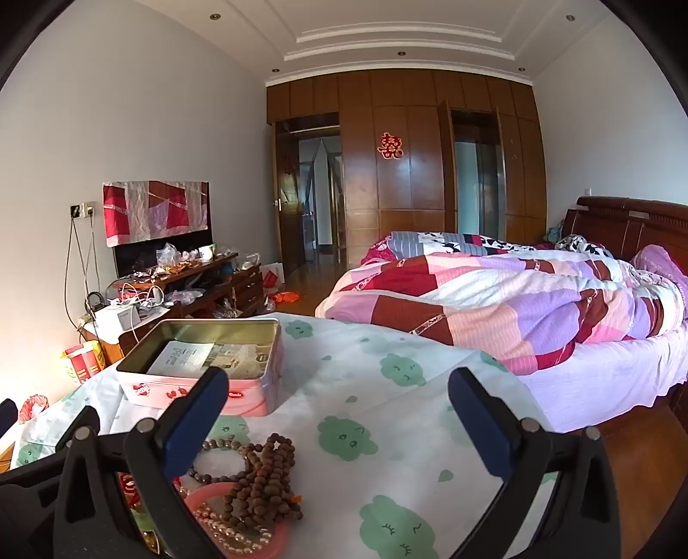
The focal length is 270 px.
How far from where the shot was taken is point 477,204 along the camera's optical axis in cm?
317.6

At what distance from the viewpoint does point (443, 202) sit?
2.711 metres

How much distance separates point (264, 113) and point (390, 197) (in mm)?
1971

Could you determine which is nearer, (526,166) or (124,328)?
(124,328)

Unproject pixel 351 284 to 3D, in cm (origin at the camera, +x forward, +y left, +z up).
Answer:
(102.8, -6.0, 3.7)

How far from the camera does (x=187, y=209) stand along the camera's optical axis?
1.569 m

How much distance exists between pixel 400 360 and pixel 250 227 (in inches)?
104.23

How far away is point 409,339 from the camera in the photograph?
0.362 m

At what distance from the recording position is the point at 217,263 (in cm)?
155.4

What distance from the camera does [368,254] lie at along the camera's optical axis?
1.537 m

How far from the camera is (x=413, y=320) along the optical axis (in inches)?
21.69

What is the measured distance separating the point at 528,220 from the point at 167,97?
3.853 m

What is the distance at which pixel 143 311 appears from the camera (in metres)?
1.035

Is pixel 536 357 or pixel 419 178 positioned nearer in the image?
pixel 536 357

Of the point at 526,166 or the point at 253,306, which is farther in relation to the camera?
the point at 526,166

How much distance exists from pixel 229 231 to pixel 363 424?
242.1cm

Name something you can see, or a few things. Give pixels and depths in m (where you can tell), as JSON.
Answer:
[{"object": "patchwork quilt", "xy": [516, 301], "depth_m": 0.513}, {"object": "tin box", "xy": [206, 366]}, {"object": "pink bangle", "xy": [241, 529]}, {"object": "brown beads", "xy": [262, 477], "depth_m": 0.145}]

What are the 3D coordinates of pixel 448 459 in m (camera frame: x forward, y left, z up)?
(0.169, -0.092, -0.136)
